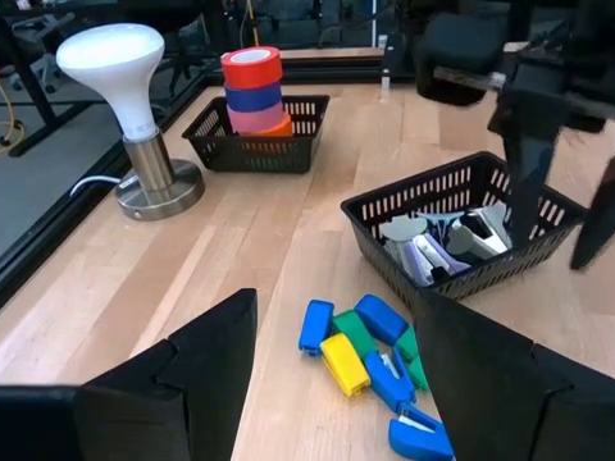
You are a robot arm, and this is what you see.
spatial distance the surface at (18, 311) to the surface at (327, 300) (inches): 11.0
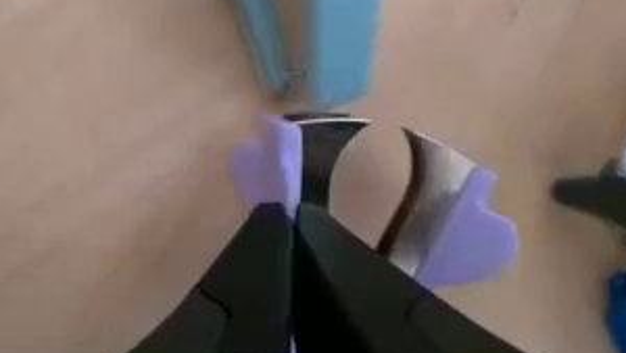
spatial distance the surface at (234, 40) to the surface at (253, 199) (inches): 1.2
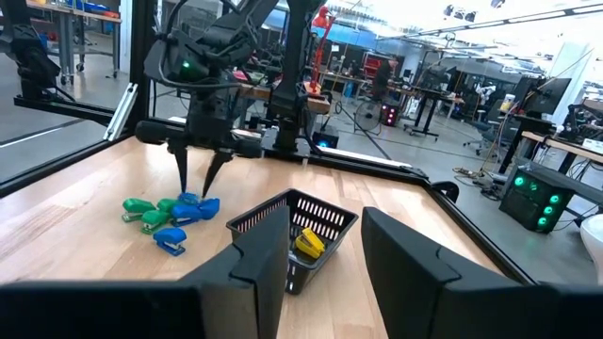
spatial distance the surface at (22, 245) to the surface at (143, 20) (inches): 20.6
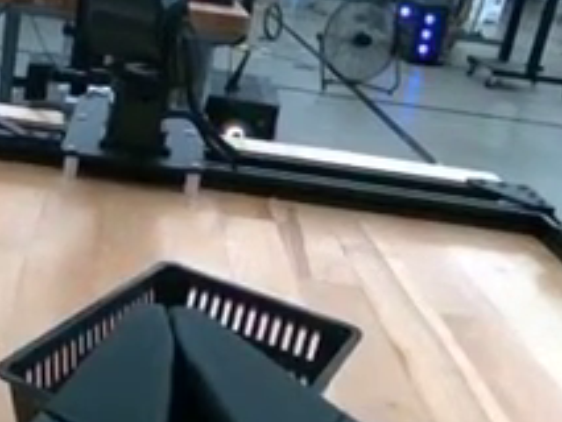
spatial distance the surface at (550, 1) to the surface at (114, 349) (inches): 203.0
